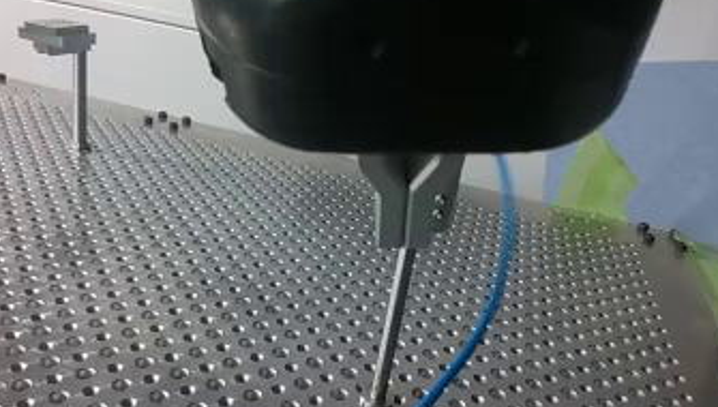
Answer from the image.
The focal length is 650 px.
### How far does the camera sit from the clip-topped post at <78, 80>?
About 22.8 inches.

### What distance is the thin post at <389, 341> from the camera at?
About 12.3 inches.

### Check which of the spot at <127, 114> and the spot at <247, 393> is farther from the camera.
The spot at <127, 114>.

